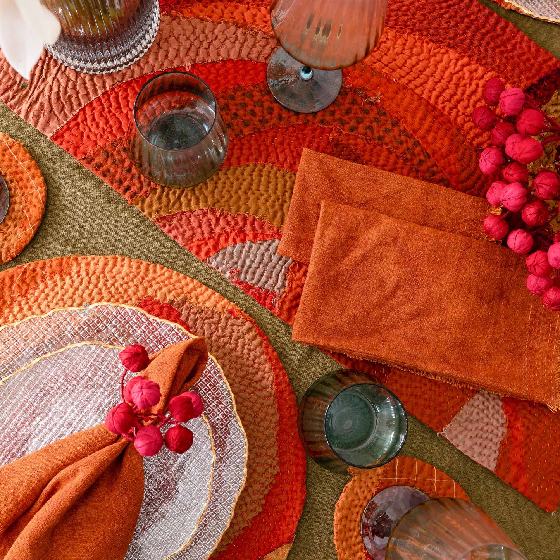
From the image, the width of the red fabric pomegranate ball near (523, 148) is estimated at 0.03 meters.
Based on the photo, the length of the glass goblet base near (301, 84) is estimated at 0.07 meters.
The clear wine glass near (177, 131) is approximately 0.09 meters in width.
For the cluster of pink berries near (139, 414), the width is 0.09 meters.
The scene depth at the clear wine glass near (177, 131) is 0.74 meters.
The camera is separated from the glass goblet base near (301, 84) by 0.75 meters.
The cluster of pink berries near (139, 414) has a depth from the camera of 0.62 meters.
